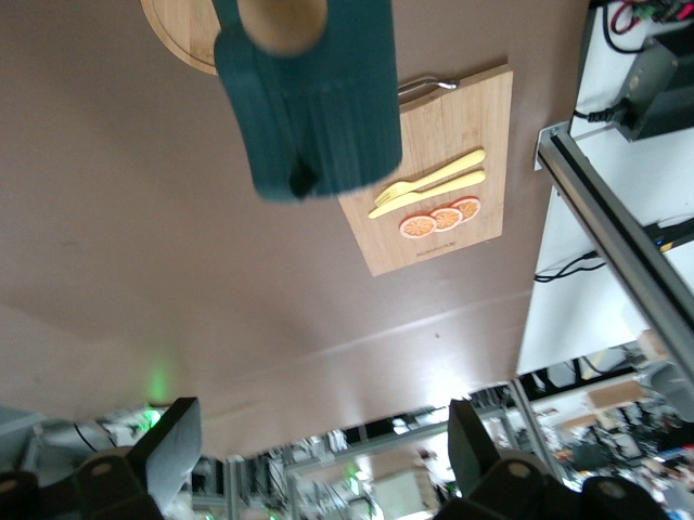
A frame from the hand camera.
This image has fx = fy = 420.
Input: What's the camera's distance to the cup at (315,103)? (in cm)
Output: ~16 centimetres
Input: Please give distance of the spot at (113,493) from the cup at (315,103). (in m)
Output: ~0.13 metres
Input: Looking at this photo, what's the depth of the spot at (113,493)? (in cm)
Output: ~9 centimetres
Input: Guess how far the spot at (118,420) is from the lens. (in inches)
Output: ~43 inches
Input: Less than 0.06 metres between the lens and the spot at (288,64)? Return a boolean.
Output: False
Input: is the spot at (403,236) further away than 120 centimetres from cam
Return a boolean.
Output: False
